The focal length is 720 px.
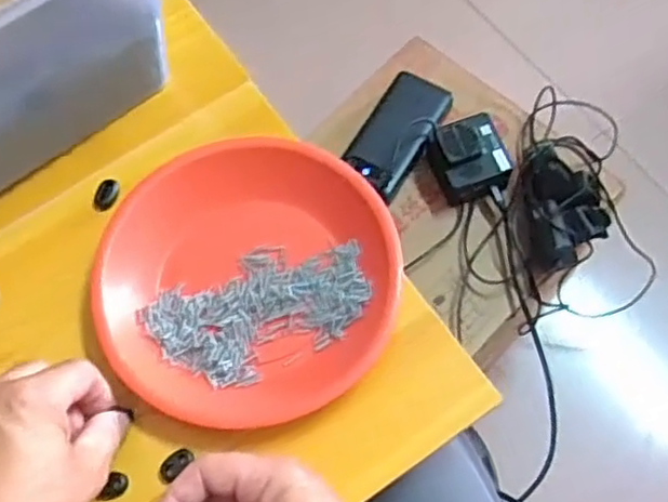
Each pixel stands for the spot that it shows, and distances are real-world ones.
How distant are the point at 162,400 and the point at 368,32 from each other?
1.197 meters

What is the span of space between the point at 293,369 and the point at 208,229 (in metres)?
0.117

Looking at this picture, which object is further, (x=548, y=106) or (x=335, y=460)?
(x=548, y=106)

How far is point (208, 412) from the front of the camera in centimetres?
44.1

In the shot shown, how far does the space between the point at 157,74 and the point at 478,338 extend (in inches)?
16.09

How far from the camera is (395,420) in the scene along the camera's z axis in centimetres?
46.6

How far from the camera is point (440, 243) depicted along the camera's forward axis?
786 millimetres

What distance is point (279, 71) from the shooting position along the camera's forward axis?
5.350 feet

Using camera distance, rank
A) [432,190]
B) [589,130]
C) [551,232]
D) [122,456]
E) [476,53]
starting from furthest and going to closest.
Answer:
[476,53] > [589,130] > [432,190] > [551,232] > [122,456]

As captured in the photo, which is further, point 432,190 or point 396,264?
point 432,190

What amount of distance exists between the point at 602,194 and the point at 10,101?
0.590m

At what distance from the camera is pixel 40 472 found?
1.168ft

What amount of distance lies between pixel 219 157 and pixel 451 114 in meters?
0.436

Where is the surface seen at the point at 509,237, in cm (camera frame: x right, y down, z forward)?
(18.8, -1.4, 77.5)

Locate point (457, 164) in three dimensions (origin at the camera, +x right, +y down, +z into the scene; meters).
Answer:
(0.132, -0.091, 0.777)

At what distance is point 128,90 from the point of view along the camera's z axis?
0.540 m

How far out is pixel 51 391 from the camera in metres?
0.384

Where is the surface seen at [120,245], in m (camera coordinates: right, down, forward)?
(-0.141, -0.004, 0.485)

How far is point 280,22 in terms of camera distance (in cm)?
159.6

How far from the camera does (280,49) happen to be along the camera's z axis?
1619 millimetres

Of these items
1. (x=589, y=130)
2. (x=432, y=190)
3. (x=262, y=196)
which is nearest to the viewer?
(x=262, y=196)

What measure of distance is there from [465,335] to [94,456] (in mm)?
442

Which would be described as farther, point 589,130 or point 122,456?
point 589,130
